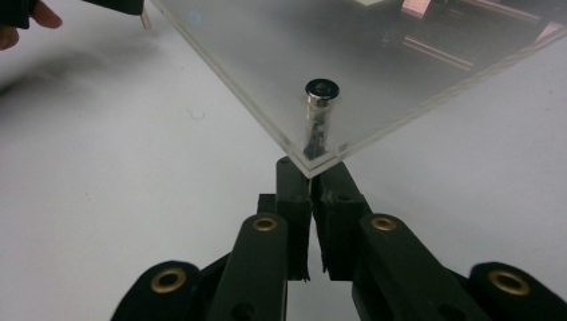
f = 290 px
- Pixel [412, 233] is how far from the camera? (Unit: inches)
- That's 2.6 inches.
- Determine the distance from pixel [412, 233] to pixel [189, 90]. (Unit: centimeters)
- I get 17.6 centimeters.
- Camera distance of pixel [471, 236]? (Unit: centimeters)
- 11.9 centimeters from the camera.
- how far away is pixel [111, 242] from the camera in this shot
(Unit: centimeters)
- Estimated at 14.6 centimeters.
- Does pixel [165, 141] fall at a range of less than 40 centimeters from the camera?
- yes
